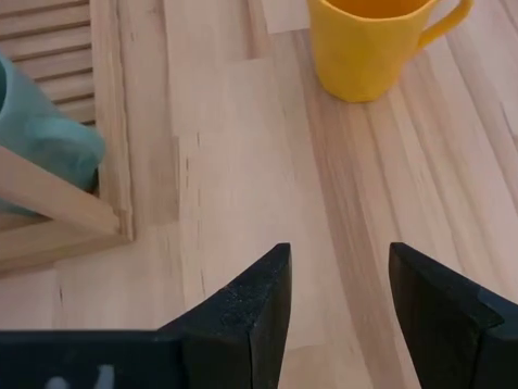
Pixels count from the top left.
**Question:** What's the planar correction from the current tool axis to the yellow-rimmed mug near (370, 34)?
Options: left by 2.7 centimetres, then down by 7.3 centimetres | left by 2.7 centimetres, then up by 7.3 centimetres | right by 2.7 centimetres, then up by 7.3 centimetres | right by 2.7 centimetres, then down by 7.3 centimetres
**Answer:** right by 2.7 centimetres, then up by 7.3 centimetres

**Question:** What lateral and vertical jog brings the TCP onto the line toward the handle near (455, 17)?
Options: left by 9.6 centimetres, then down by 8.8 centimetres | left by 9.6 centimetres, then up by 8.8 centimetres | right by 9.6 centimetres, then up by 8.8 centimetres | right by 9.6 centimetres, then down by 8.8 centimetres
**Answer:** right by 9.6 centimetres, then up by 8.8 centimetres

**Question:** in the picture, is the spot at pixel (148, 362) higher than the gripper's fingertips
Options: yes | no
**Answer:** no

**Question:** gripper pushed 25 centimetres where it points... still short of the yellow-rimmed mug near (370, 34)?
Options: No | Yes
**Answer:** No

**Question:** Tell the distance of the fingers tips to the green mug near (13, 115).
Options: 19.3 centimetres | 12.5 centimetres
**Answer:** 19.3 centimetres

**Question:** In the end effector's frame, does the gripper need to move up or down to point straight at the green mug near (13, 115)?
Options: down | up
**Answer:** up

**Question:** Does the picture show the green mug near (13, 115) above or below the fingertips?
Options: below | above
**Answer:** above

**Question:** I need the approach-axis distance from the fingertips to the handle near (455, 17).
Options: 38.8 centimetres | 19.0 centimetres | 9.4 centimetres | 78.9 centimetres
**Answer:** 19.0 centimetres

